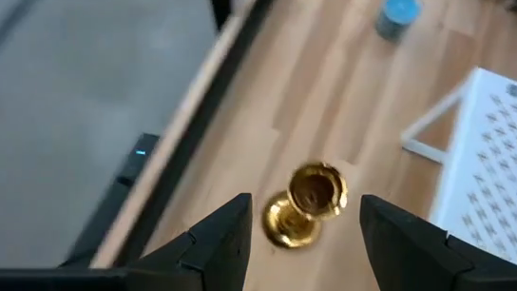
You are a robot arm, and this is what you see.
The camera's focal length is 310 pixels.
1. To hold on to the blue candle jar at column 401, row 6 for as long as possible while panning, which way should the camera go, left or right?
right
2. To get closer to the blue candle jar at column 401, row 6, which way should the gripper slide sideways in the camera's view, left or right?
right
